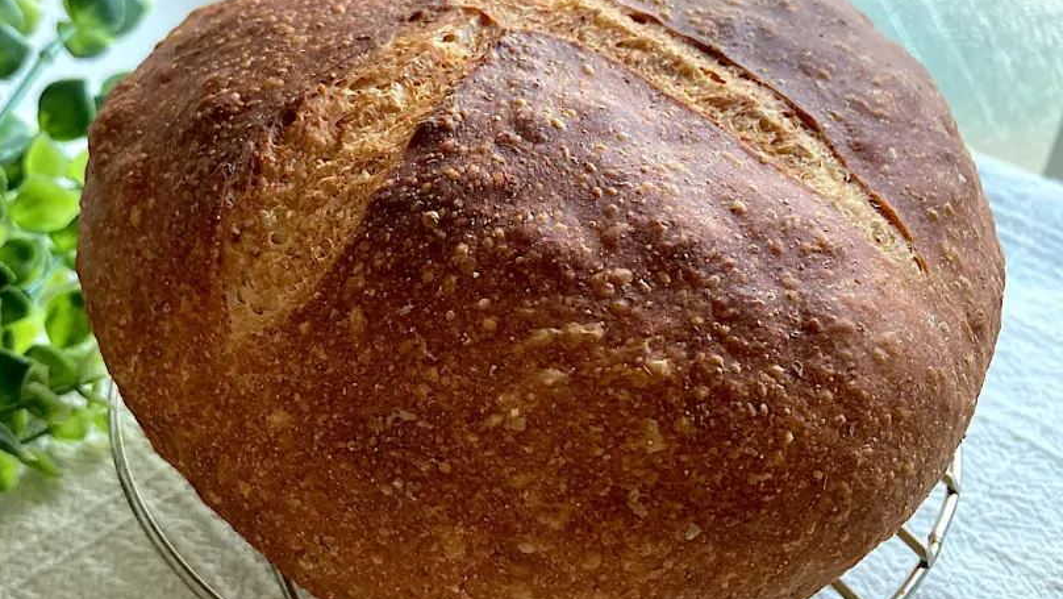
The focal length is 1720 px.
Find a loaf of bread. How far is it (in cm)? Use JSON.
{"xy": [545, 282], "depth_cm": 34.9}
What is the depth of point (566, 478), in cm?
34.5
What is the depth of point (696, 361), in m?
0.35
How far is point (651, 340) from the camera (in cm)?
34.7
